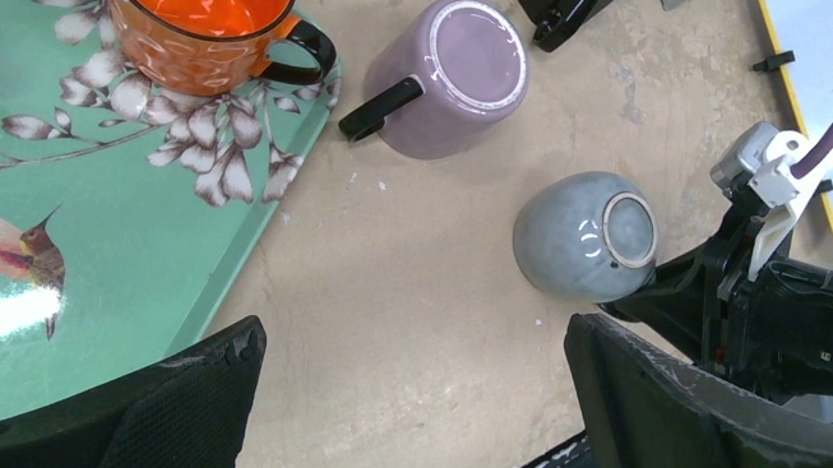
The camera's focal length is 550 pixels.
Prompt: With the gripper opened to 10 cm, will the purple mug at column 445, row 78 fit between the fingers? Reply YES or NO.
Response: YES.

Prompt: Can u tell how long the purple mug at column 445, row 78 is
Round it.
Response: 11 cm.

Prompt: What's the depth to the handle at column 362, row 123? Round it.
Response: 34 cm.

